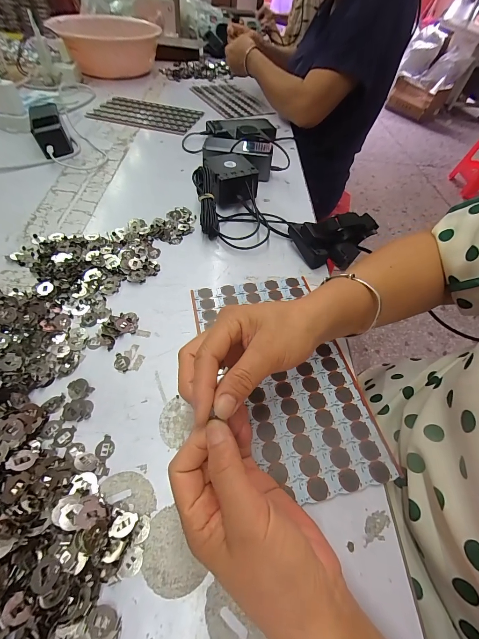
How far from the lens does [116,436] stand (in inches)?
9.93

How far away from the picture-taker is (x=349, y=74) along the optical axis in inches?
23.42

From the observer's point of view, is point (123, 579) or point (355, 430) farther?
point (355, 430)

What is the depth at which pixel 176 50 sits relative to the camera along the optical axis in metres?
1.007

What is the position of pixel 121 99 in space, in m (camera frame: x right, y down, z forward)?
(-0.324, -0.603, 0.758)

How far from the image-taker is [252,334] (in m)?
0.216

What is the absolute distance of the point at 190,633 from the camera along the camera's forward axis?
7.22 inches

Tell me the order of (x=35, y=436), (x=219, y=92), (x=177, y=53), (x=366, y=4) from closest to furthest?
1. (x=35, y=436)
2. (x=366, y=4)
3. (x=219, y=92)
4. (x=177, y=53)

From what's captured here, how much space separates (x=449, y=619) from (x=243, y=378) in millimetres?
256

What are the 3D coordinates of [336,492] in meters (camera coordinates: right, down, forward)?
(0.082, 0.148, 0.236)

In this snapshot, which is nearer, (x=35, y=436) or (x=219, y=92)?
(x=35, y=436)

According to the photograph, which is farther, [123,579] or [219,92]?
[219,92]

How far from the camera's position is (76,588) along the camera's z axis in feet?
0.612

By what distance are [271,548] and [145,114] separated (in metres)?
0.905

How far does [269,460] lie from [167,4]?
72.28 inches

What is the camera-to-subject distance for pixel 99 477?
0.232 m

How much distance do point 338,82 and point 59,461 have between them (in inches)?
32.38

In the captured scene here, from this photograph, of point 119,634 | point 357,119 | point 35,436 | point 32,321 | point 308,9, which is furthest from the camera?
point 308,9

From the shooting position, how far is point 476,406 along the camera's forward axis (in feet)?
0.639

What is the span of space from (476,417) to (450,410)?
1.41 inches

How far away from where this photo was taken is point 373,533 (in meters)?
0.223

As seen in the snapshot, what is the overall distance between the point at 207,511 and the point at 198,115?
0.862 metres

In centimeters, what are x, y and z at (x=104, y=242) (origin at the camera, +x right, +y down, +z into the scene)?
(-19.0, -10.8, 38.9)
